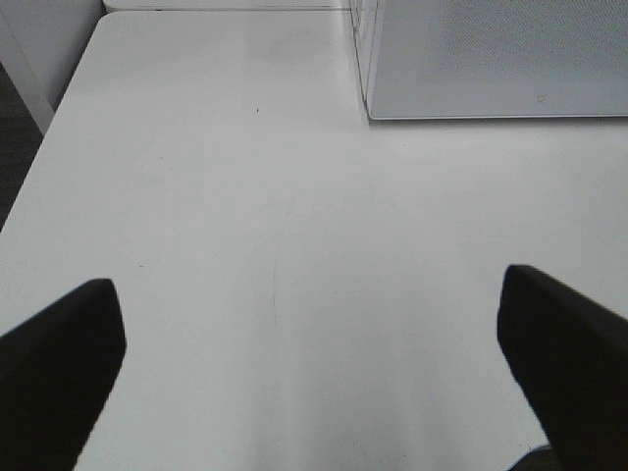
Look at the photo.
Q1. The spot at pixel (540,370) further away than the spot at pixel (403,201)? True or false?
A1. false

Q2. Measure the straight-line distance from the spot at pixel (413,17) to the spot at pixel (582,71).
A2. 192 millimetres

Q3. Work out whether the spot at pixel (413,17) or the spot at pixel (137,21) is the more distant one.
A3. the spot at pixel (137,21)

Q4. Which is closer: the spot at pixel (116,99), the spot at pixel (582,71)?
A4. the spot at pixel (582,71)

